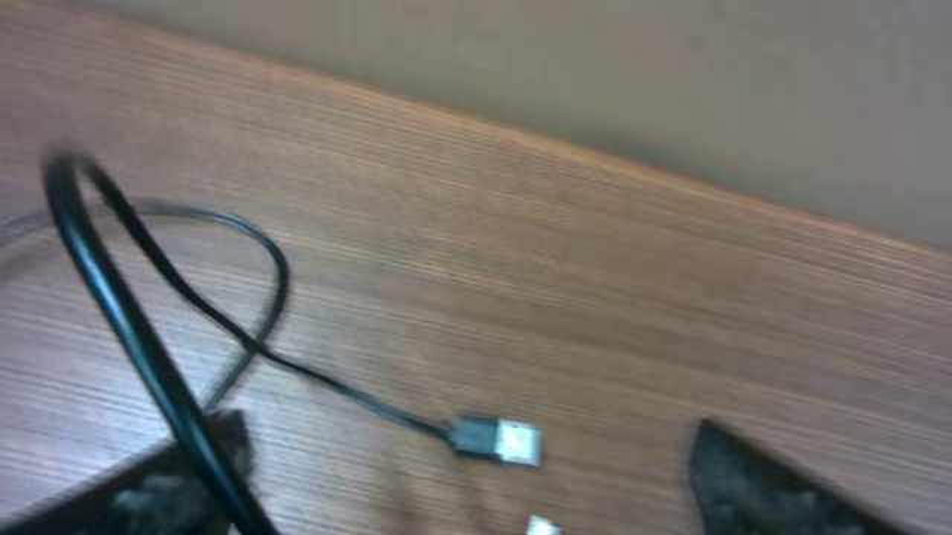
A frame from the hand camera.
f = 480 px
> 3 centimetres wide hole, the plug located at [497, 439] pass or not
Yes
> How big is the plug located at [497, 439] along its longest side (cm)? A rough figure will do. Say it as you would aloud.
Three centimetres
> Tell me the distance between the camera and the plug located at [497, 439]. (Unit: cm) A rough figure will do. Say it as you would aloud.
Seventeen centimetres
